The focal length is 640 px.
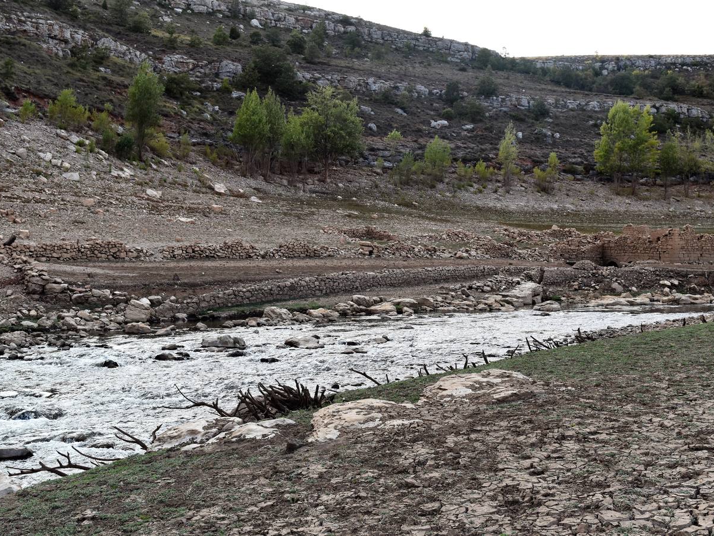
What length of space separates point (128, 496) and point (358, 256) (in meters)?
26.8

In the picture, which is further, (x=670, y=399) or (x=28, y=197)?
(x=28, y=197)

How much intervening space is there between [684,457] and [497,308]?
62.5 feet

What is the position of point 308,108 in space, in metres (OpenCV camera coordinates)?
(-5.14, -16.88, 67.78)

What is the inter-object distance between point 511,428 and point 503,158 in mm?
72573

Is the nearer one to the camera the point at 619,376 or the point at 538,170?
the point at 619,376

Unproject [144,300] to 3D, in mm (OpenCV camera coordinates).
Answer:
(-7054, 1079, 21356)

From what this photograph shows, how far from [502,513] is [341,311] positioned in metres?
17.6

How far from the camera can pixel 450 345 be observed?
16.9 metres

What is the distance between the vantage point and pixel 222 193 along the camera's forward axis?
46.3 meters

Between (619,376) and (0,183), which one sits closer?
(619,376)

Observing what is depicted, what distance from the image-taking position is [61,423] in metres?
10.5

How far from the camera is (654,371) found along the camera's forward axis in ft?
32.1

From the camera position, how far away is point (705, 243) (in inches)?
1352

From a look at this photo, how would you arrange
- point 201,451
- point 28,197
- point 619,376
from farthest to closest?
point 28,197, point 619,376, point 201,451

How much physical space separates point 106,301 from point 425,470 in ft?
57.9

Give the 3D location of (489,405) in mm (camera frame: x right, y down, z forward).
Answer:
(1721, 1782, 8230)

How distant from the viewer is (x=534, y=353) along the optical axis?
43.3 feet

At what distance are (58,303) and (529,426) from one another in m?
17.9

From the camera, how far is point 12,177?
1347 inches

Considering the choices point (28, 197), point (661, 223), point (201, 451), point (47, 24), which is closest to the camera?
point (201, 451)

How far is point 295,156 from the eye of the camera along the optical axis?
61.9 meters

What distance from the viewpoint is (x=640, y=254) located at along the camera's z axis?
3546 cm
